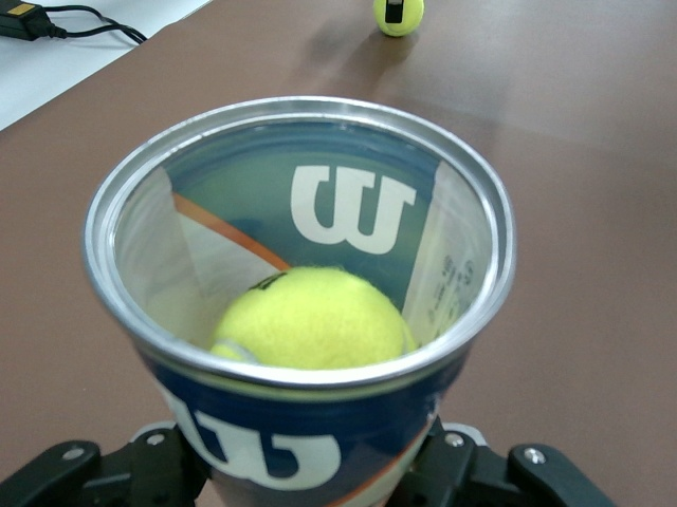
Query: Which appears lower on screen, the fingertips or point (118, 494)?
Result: point (118, 494)
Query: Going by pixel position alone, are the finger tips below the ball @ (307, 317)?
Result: yes
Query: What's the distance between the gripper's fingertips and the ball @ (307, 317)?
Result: about 5.0 cm
